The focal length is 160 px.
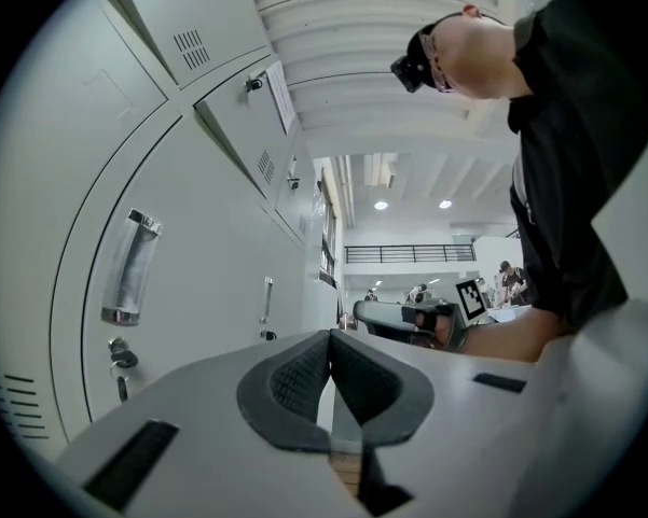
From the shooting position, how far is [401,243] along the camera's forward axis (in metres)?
6.163

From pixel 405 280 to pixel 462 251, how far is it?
2792 mm

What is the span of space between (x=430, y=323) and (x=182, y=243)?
1.088 ft

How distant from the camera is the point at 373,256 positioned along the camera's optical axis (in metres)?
6.352

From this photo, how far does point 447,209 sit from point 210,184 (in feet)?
24.647

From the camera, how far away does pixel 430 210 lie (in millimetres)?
5602

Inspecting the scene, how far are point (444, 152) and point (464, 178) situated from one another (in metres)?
4.581

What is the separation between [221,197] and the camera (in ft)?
0.768

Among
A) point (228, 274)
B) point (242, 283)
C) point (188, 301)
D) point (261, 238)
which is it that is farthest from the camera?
point (261, 238)

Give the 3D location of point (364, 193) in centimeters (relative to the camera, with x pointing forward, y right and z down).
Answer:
(536.1, 143.0, -231.5)

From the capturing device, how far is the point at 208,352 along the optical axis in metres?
0.198

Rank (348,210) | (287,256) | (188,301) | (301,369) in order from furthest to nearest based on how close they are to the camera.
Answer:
1. (348,210)
2. (287,256)
3. (188,301)
4. (301,369)

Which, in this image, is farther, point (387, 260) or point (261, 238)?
point (387, 260)

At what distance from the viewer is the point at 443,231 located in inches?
227.45

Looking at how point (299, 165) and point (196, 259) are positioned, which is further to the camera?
point (299, 165)

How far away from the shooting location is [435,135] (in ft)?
3.667

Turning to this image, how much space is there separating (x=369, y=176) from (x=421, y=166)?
5.341ft

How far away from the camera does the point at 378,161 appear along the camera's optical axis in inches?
160.80

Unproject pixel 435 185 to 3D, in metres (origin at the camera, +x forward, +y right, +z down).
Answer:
(4.592, 3.780, -2.504)

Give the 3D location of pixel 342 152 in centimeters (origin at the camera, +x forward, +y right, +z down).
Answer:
(148.5, 18.3, -110.0)

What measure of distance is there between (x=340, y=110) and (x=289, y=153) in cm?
134.9

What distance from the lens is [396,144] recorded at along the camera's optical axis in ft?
4.273

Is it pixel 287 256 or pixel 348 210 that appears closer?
pixel 287 256
